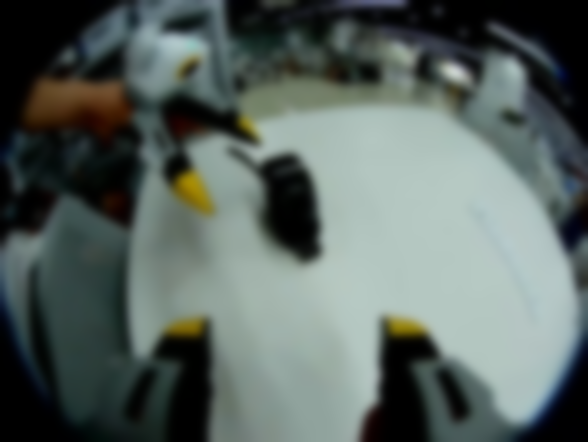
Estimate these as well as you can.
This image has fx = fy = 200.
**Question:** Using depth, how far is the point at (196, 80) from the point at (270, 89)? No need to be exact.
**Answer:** Roughly 159 in

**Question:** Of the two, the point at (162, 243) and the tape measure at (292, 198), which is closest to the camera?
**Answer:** The tape measure at (292, 198)

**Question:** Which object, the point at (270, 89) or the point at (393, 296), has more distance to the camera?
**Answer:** The point at (270, 89)

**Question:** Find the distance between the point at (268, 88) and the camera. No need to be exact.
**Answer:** Roughly 132 in

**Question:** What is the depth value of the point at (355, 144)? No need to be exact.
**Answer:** Roughly 14 in

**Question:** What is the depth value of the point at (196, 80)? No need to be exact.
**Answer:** Roughly 6 in

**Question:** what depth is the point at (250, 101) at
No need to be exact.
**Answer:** Roughly 111 in

